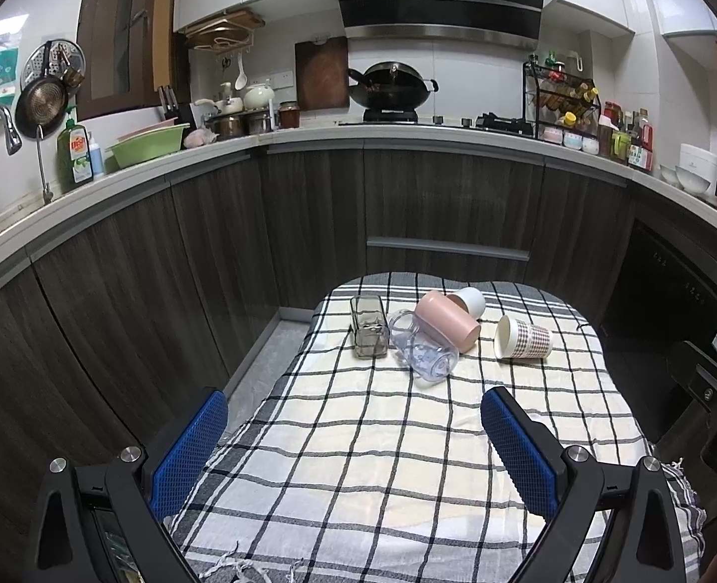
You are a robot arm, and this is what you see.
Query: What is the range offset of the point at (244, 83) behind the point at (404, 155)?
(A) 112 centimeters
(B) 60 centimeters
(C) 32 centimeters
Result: C
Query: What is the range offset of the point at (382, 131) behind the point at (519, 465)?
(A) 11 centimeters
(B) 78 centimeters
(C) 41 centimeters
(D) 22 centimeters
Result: B
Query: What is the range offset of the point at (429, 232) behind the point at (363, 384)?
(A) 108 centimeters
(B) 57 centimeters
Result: B
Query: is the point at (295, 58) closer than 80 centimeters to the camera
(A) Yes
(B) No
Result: B
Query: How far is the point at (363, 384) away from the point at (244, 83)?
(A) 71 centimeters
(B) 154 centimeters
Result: B
